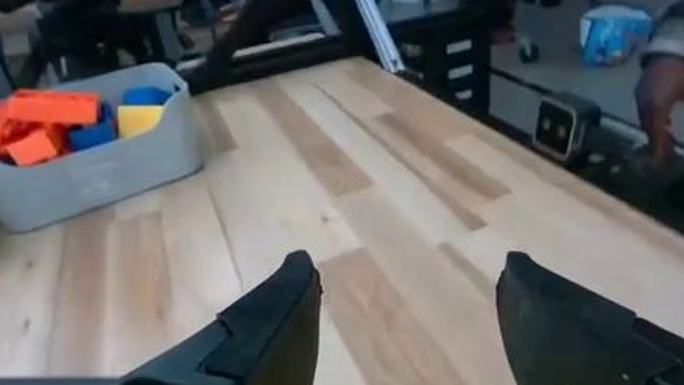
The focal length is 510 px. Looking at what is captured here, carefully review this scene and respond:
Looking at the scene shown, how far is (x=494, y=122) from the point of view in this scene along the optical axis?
20.02 inches

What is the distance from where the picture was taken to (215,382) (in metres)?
0.056

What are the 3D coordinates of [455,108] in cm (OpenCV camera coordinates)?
(12.6, -9.3, 55.1)

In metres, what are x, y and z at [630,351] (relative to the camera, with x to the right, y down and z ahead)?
(0.036, 0.020, 0.062)

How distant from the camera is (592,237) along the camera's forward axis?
334 millimetres

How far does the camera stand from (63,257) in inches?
15.69

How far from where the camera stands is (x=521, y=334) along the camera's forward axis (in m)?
0.090

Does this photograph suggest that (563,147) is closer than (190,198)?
Yes

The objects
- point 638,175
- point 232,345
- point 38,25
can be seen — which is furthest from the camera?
point 38,25

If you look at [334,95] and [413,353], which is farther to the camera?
[334,95]

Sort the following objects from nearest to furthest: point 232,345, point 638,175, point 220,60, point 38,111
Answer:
point 232,345 < point 638,175 < point 38,111 < point 220,60

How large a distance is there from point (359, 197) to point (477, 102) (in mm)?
556

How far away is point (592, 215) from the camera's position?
35.4 centimetres

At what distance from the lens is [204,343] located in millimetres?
67

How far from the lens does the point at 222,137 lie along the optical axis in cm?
56.5

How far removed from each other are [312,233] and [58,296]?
0.600 ft

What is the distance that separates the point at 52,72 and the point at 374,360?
557mm

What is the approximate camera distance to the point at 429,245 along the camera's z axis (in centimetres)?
35.1

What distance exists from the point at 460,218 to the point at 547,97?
0.136 metres

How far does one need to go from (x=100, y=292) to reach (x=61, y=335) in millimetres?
40

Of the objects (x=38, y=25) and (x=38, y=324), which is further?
(x=38, y=25)

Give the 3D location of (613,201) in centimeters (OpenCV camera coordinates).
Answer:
(20.1, 0.7, 36.5)

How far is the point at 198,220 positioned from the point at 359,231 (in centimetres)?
13.8
